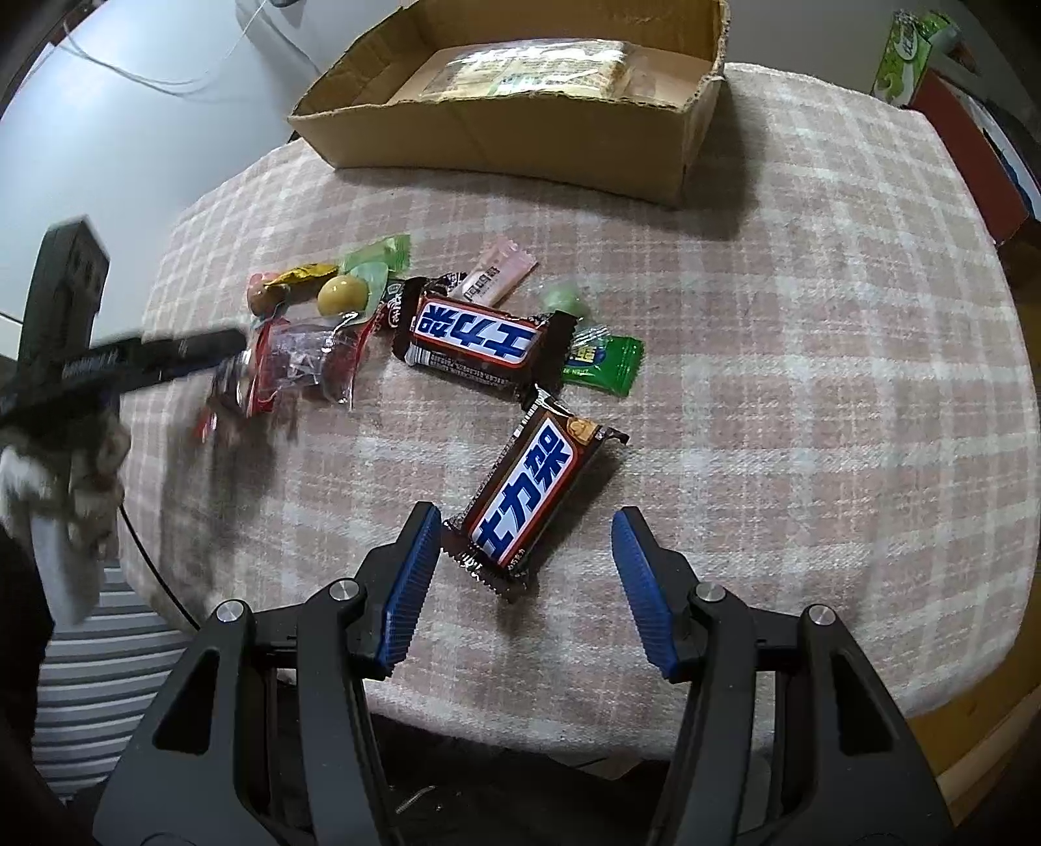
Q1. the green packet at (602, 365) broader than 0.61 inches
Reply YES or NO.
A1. YES

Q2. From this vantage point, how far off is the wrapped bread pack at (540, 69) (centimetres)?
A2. 15.7 centimetres

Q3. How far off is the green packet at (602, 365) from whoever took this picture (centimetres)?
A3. 15.4 centimetres

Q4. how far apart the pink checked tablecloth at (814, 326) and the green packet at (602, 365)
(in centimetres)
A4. 9.9 centimetres

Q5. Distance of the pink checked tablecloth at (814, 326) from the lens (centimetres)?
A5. 13.8 centimetres

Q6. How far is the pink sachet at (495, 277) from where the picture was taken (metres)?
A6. 0.177 metres

